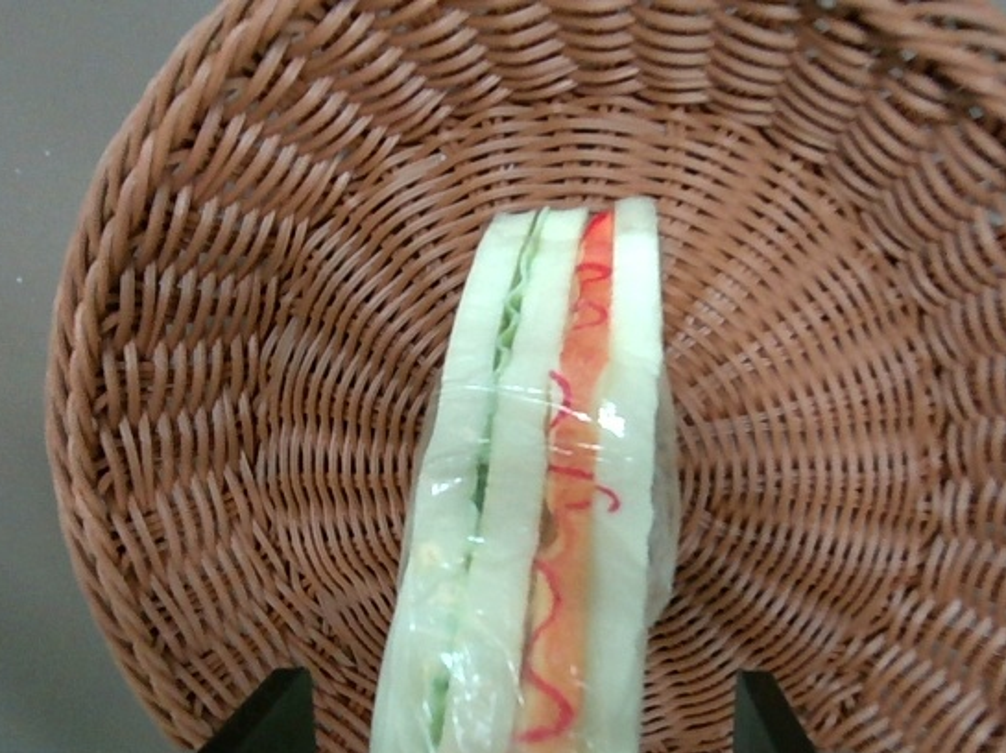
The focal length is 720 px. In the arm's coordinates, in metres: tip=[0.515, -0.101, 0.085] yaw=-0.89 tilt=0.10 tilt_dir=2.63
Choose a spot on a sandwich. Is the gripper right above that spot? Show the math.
Sandwich: pixel (539, 552)
Going straight down, the gripper lands at: (529, 681)
Gap right in the image ≈ 0.005 m
Gap up in the image ≈ 0.036 m
Image right, in the arm's axes = (cos(yaw), sin(yaw)) = (cos(-0.89), sin(-0.89)) = (0.629, -0.777)
Image up, in the arm's axes = (-sin(yaw), cos(yaw)) = (0.777, 0.629)
Move = gap right × image right + gap up × image up = 0.005 × (0.629, -0.777) + 0.036 × (0.777, 0.629) = (0.031, 0.019) m
New position = tip + move = (0.515, -0.101) + (0.031, 0.019) = (0.546, -0.082) m
Distance to move = √(0.031² + 0.019²) = 0.036 m
Lined up (within 0.02 m)? 0.036 ≥ 0.02, so no
